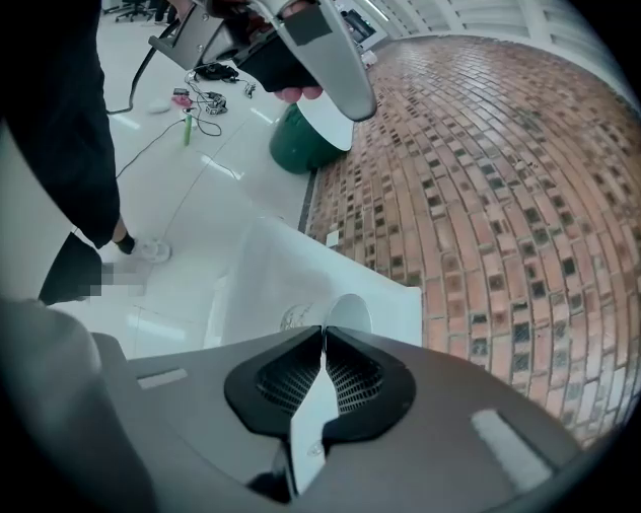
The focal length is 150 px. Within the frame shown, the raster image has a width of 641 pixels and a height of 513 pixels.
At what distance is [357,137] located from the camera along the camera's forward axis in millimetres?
1024

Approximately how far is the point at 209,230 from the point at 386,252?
3.247 ft

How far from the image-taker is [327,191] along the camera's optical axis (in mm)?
1087

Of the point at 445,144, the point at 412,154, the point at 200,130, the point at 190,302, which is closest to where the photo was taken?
the point at 445,144

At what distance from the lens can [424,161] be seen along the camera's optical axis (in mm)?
537

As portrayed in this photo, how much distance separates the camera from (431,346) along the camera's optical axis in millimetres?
352

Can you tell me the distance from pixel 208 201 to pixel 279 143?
709 millimetres

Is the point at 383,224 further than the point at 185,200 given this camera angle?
No

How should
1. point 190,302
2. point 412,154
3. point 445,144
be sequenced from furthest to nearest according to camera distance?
point 190,302 > point 412,154 > point 445,144

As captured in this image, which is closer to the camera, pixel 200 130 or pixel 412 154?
pixel 412 154

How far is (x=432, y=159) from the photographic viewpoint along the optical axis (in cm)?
50.6

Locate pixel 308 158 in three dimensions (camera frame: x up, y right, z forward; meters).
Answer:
(0.768, -0.094, 1.065)

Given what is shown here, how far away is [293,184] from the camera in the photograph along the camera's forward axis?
1.266 metres

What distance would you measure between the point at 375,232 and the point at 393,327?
1.383 feet

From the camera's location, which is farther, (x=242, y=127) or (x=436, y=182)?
(x=242, y=127)

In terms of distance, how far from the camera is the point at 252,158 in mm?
1072

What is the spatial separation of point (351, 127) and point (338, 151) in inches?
18.61

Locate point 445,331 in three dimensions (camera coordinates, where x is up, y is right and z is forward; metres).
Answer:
(-0.217, 0.356, 0.338)

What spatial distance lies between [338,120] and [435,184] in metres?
1.065

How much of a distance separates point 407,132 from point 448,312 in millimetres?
940

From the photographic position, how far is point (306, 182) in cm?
134.9

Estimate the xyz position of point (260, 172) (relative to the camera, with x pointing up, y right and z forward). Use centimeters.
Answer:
(68.0, -49.6, 109.9)

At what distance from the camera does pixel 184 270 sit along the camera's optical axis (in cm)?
68.7
